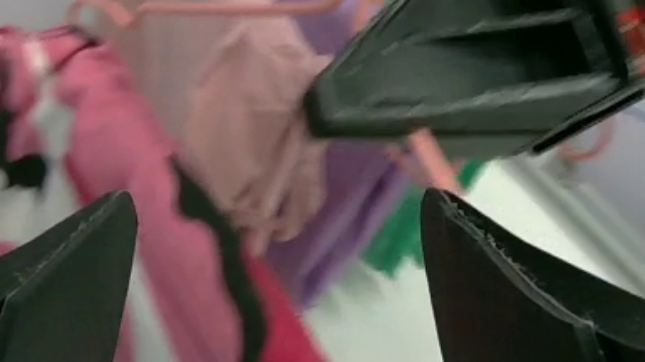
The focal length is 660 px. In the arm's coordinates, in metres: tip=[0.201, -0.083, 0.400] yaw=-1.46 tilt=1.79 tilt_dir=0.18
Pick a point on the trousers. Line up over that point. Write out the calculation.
Trousers: pixel (148, 292)
Where the gripper would land: below the image
Offset right in the image: about -0.022 m
Offset up in the image: about 0.067 m
Image right, in the arm's axes = (cos(yaw), sin(yaw)) = (cos(-1.46), sin(-1.46)) = (0.111, -0.994)
Image up, in the arm's axes = (-sin(yaw), cos(yaw)) = (0.994, 0.111)
Move = offset right * image right + offset up * image up = -0.022 * (0.111, -0.994) + 0.067 * (0.994, 0.111) = (0.064, 0.029) m
New position = tip + move = (0.201, -0.083) + (0.064, 0.029) = (0.265, -0.054) m
Distance to move = sqrt(0.064^2 + 0.029^2) = 0.070 m
Already lined up (within 0.02 m)? 0.070 >= 0.02, so no
